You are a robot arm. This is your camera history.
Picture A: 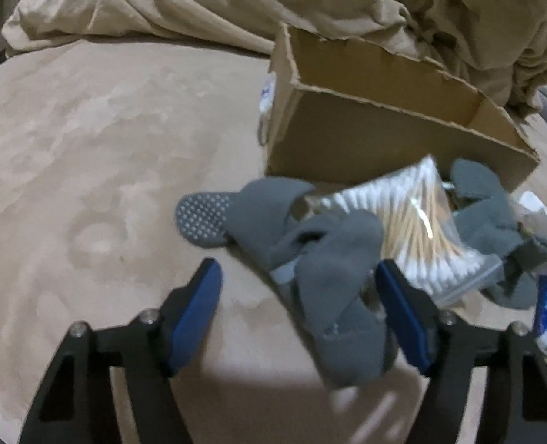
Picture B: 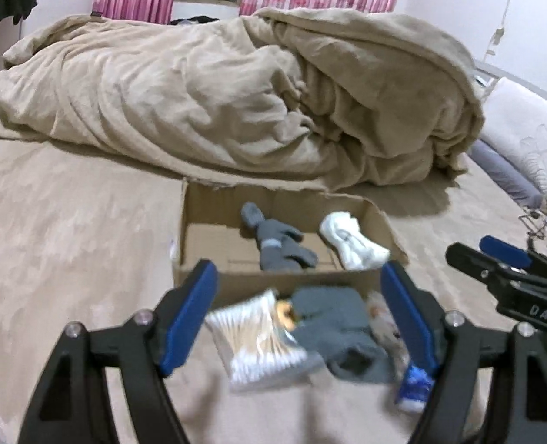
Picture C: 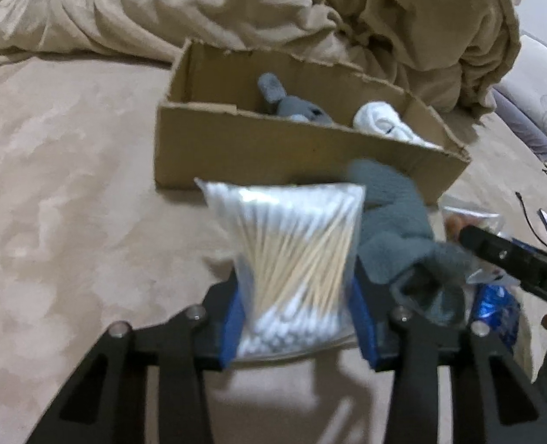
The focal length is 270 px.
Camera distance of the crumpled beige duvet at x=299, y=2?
25.3 centimeters

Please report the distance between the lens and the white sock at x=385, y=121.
24.1 centimeters

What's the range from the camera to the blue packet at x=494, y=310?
14.9 centimeters

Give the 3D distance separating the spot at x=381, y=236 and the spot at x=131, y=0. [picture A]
43.3 centimeters

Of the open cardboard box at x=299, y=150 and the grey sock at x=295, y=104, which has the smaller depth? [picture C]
The open cardboard box

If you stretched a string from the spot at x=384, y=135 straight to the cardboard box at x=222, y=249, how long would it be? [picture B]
32.5 centimeters

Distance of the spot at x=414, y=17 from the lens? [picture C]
25.2 centimeters

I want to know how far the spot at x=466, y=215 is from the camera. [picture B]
54.4 centimeters

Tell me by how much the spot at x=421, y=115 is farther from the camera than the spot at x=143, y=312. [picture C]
12.3 centimeters

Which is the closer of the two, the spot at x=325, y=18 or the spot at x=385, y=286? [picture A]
The spot at x=385, y=286

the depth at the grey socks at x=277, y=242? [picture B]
30.8 centimeters

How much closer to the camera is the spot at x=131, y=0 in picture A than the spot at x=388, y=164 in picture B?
25.4 centimeters

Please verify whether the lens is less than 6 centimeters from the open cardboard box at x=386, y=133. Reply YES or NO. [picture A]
NO

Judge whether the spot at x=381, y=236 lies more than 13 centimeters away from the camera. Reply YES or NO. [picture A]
NO

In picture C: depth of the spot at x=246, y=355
10.5 centimeters

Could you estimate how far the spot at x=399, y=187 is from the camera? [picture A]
11.9 centimeters

